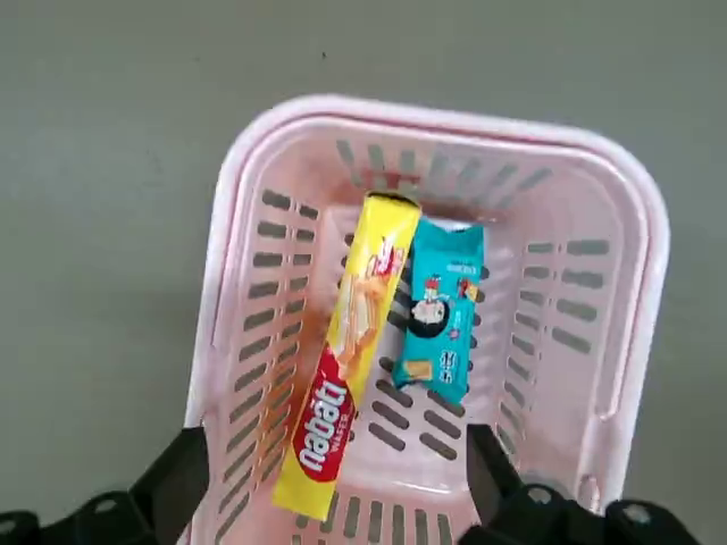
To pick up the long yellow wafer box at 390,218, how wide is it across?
That'd be about 2.9 centimetres.

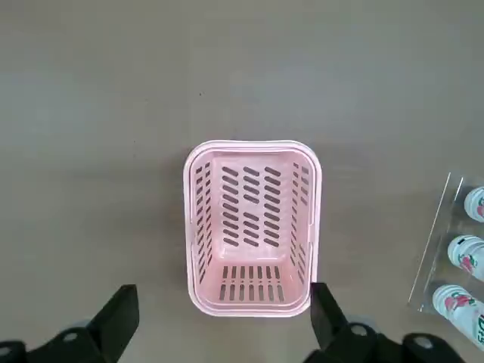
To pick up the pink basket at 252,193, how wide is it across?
That'd be about 19.5 centimetres.

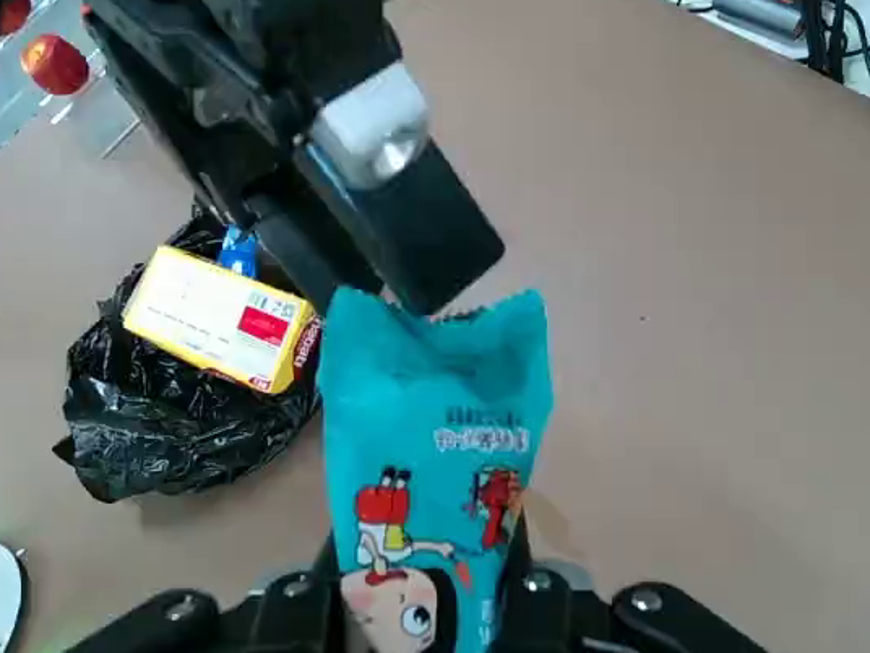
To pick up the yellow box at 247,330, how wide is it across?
That'd be about 9.6 centimetres.

